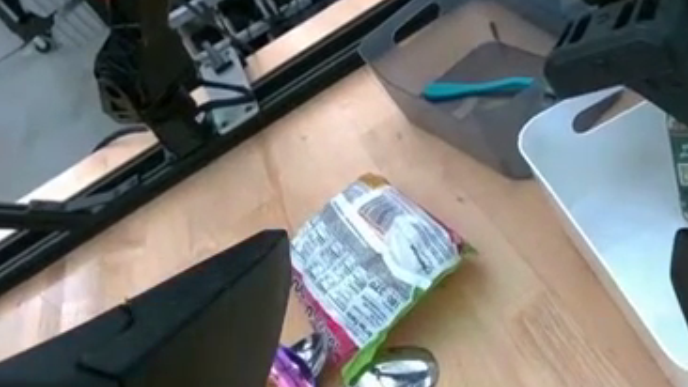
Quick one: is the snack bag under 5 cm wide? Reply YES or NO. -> NO
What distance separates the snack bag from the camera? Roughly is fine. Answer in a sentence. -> The camera sees the snack bag at a depth of 42 cm.
